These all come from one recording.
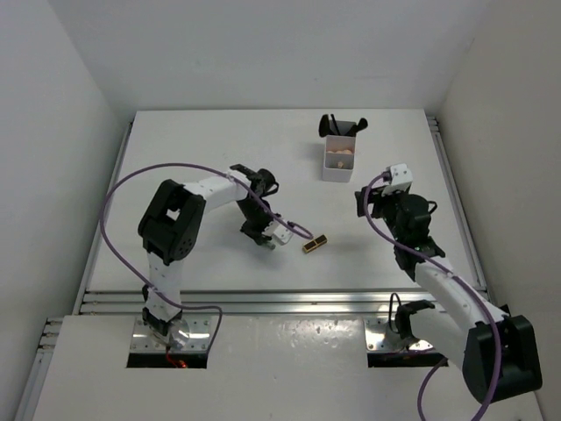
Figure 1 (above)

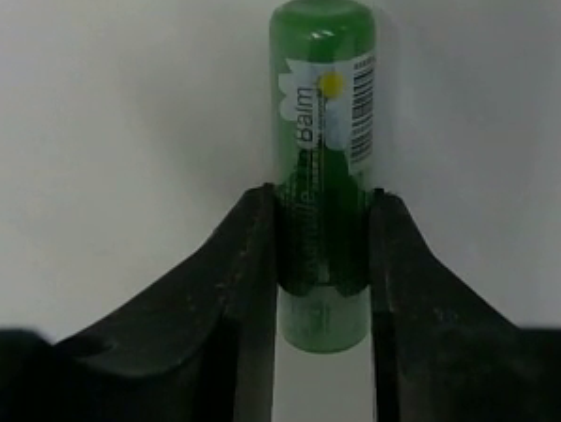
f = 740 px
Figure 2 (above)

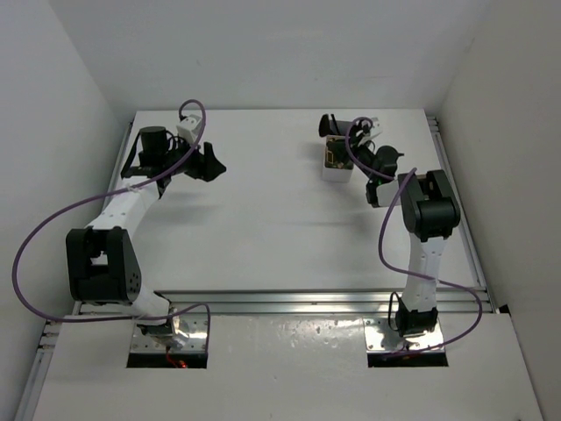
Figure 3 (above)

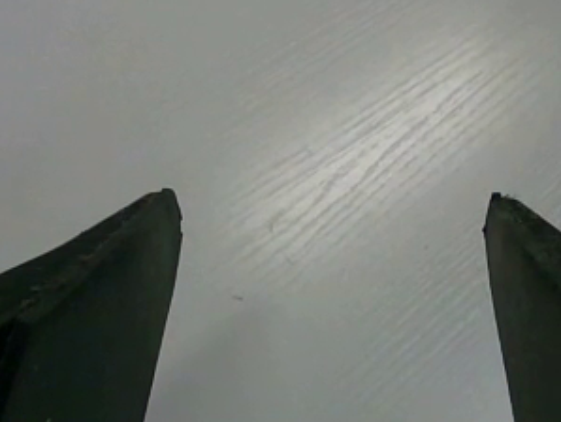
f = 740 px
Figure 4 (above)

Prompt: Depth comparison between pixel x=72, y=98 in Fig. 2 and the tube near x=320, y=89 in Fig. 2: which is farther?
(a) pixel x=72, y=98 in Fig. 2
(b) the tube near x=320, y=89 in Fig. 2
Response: (a)

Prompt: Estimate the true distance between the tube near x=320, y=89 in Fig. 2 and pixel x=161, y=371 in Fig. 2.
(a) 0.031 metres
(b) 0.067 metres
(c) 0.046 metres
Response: (b)

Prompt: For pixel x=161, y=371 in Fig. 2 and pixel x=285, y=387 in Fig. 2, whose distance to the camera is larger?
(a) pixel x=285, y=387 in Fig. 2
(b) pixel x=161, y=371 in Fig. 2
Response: (a)

